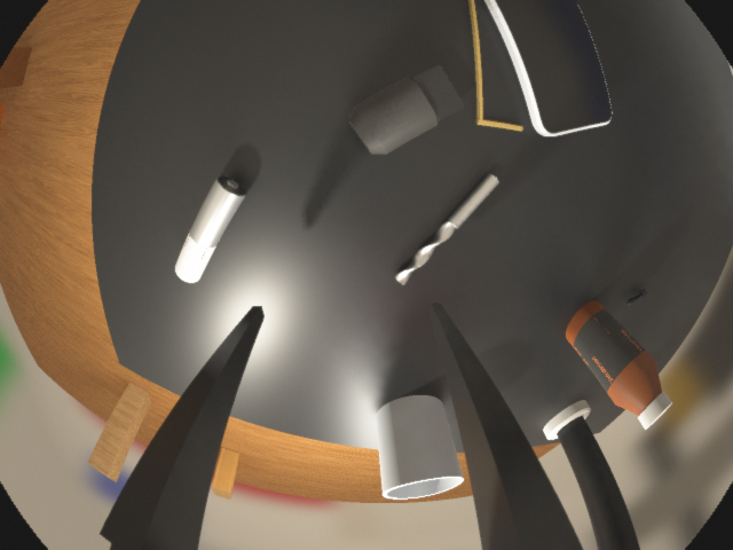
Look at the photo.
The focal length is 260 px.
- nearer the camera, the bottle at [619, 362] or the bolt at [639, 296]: the bottle
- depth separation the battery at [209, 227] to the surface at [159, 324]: 0.052 m
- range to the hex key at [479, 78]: 0.098 m
